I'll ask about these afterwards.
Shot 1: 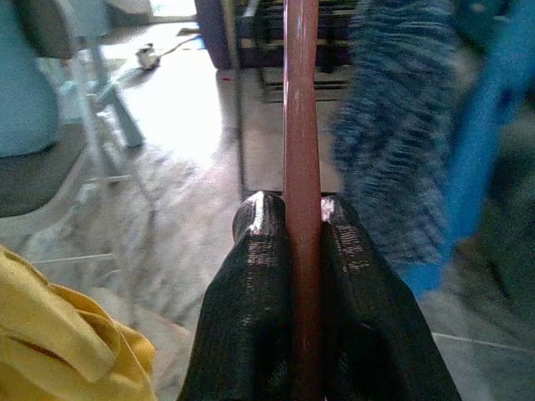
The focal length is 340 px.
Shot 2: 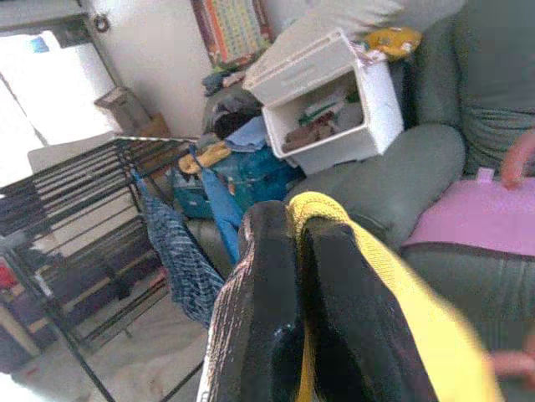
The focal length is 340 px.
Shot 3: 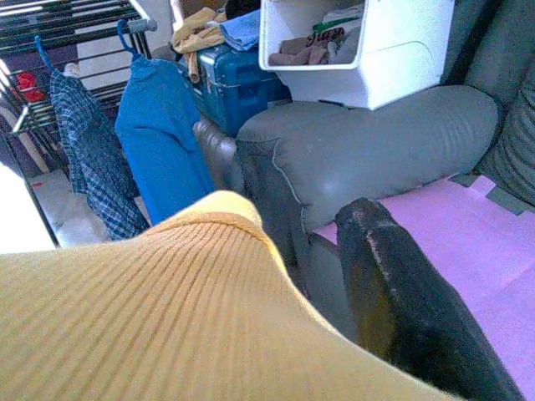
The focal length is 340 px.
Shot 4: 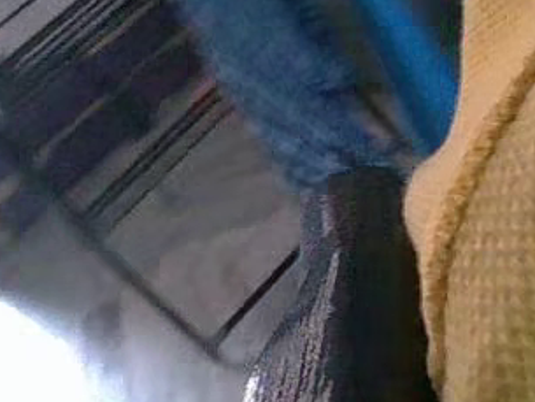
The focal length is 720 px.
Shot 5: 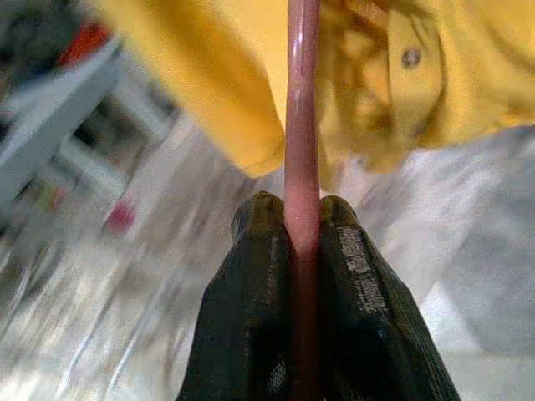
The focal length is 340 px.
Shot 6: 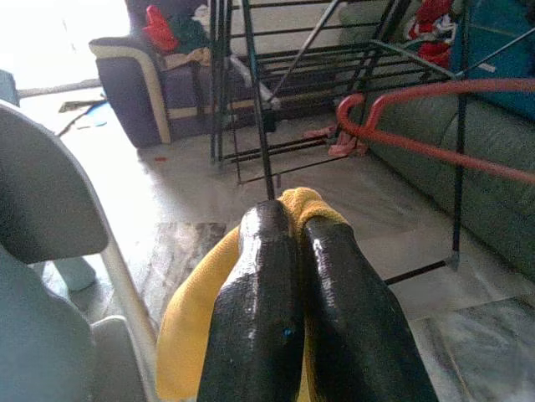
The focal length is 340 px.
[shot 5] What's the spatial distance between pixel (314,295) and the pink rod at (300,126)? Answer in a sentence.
That's roughly 1.7 inches.
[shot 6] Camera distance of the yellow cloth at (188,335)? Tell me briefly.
4.4 inches from the camera.
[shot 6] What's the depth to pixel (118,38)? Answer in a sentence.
The depth is 48.8 inches.
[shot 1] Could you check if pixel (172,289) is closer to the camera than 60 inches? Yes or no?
yes
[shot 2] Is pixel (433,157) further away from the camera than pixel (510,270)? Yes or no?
yes
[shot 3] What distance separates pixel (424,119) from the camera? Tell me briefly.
Depth: 30.4 inches.
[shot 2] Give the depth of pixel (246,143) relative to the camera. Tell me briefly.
About 46.9 inches.
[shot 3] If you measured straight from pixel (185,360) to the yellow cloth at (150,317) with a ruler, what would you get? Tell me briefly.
roughly 0.4 inches
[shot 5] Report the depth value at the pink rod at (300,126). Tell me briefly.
Close to 3.5 inches.
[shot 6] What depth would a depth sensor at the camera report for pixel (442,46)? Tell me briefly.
Approximately 46.7 inches.
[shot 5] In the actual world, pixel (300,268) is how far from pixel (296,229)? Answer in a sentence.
I'd say 0.4 inches.
